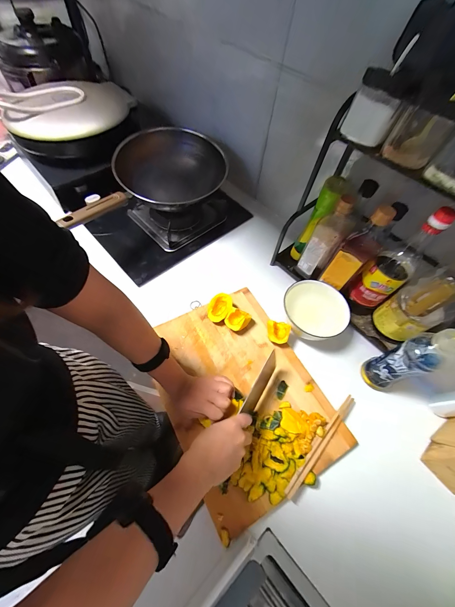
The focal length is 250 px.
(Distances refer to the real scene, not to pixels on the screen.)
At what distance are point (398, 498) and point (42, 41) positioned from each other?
1.627 metres

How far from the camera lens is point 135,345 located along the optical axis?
0.382 metres

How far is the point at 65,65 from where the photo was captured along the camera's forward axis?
0.835 metres

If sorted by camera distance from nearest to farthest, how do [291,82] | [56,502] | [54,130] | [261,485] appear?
1. [56,502]
2. [261,485]
3. [291,82]
4. [54,130]

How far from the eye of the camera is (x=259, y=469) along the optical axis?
0.440 metres

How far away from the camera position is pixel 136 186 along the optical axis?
2.243 feet

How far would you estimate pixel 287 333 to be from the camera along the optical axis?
57.6 centimetres

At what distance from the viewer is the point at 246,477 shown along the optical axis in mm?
436

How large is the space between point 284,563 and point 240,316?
1.478ft

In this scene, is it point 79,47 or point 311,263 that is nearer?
point 311,263

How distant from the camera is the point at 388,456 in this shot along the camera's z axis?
58.3 cm

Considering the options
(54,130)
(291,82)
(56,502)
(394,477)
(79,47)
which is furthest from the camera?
(79,47)

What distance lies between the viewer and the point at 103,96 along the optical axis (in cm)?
74.7

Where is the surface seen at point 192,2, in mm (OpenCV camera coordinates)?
(-101, -837, 703)

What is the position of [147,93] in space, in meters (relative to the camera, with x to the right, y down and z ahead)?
(-0.318, -0.824, 0.980)

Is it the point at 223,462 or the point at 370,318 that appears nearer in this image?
the point at 223,462

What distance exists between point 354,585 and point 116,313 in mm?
669

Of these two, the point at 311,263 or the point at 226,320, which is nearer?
the point at 226,320

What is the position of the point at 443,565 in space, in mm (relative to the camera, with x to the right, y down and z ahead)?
(380, 464, 442)

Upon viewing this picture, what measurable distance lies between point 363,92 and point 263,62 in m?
0.285

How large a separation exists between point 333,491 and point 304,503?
7.6 cm

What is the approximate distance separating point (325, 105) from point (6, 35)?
1.064 m

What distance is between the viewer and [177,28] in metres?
0.783
